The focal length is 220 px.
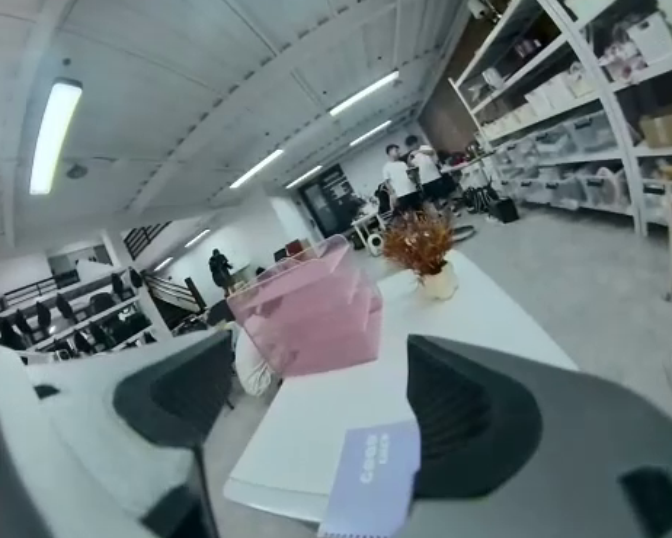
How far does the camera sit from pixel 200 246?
4.824m

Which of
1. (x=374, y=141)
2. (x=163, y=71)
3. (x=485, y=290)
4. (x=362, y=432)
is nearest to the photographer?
(x=362, y=432)

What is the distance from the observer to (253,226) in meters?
4.567

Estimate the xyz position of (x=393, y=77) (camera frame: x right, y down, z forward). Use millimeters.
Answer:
(883, -2665, 2373)

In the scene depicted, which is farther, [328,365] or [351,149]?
[351,149]

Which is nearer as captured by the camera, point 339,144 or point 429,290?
point 429,290

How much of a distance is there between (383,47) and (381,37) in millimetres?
267

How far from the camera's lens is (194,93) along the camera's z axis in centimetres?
144.6

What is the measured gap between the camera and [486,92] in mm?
1700

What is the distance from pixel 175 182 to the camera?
2780mm

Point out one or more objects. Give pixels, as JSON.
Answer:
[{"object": "notebook", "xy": [373, 480]}]

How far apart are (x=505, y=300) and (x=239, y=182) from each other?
3940 mm

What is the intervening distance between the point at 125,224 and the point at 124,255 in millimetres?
514

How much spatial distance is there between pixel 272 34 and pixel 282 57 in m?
0.296

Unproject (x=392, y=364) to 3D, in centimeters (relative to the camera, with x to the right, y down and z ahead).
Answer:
(12.7, 21.7, 48.7)

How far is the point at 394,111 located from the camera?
4083 mm

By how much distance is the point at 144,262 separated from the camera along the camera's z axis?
4.814 m

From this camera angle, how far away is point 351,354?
20.77 inches
